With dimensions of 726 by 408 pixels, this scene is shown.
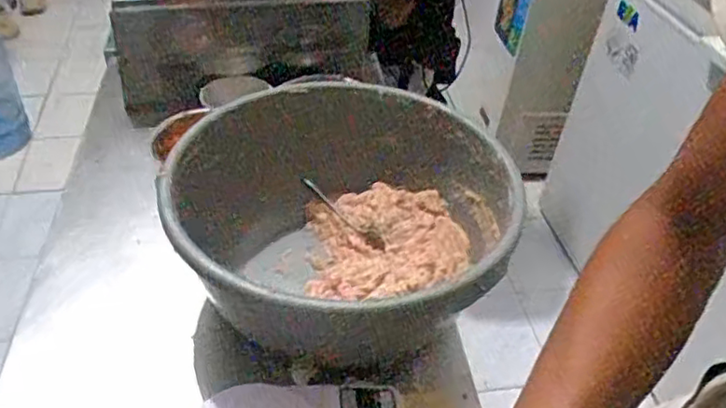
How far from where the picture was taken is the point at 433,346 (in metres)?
0.709

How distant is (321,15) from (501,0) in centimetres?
108.8

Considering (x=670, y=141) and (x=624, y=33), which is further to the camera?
(x=670, y=141)

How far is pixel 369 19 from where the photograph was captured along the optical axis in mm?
1191

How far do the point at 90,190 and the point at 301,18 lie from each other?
0.441m

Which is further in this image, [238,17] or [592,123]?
[592,123]

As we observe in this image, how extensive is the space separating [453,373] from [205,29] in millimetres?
666

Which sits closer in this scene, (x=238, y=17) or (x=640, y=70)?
(x=238, y=17)

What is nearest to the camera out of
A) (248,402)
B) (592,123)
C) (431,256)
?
(248,402)

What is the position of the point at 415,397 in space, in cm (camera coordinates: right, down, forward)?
(5.3, 19.6, 65.7)

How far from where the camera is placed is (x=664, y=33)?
1.796 metres

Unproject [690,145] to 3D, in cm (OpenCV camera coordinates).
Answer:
(20.3, -3.6, 40.7)

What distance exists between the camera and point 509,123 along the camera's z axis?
6.924 ft

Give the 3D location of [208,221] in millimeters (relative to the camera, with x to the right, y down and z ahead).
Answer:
(-191, 22, 791)

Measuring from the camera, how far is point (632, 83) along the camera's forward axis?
1.907m

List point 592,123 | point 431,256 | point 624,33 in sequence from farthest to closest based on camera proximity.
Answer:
point 592,123, point 624,33, point 431,256

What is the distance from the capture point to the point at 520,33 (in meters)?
2.008

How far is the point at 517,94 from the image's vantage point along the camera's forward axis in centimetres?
205.1

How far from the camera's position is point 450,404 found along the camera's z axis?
0.665 metres

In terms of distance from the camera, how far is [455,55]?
1645 mm

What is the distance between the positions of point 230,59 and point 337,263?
17.46 inches

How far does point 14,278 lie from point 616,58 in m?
1.686

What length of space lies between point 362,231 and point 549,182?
143.9 cm
